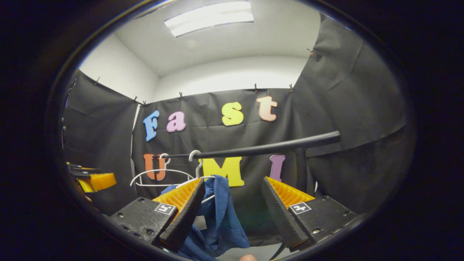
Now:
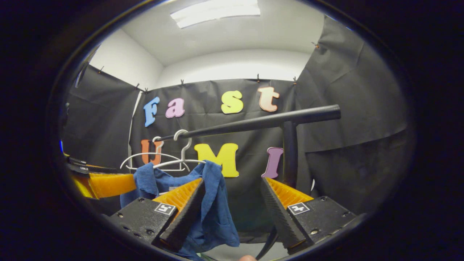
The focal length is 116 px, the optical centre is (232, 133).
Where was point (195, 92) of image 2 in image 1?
[195, 105]
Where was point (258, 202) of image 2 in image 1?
[265, 209]
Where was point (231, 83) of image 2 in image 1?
[230, 94]
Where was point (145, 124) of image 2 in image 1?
[147, 139]
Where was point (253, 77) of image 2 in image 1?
[251, 87]
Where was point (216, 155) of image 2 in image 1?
[220, 166]
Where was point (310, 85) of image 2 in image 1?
[307, 92]
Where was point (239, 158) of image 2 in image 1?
[243, 168]
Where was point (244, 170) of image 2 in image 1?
[248, 179]
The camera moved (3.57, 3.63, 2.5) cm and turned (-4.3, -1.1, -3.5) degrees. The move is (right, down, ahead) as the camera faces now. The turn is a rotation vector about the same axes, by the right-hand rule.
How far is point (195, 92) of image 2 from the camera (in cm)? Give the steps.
Same point in image 1: (195, 105)
Lens distortion: too large to triangulate
Depth ≈ 103.9 cm
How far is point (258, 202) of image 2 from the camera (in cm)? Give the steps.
Same point in image 1: (265, 209)
Lens distortion: too large to triangulate
Depth ≈ 74.4 cm
